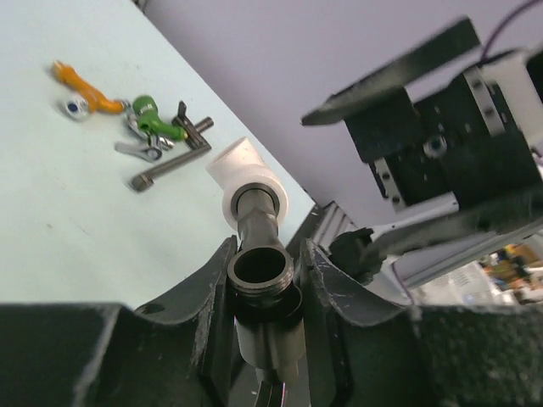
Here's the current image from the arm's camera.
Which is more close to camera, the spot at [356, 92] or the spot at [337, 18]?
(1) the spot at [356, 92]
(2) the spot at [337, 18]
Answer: 1
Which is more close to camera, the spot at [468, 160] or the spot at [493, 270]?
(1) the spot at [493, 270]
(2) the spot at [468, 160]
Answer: 2
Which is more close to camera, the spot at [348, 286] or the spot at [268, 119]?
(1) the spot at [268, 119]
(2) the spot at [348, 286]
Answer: 2
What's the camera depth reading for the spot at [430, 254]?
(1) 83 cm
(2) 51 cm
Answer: 1
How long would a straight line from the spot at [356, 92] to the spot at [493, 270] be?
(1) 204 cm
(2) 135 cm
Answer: 2
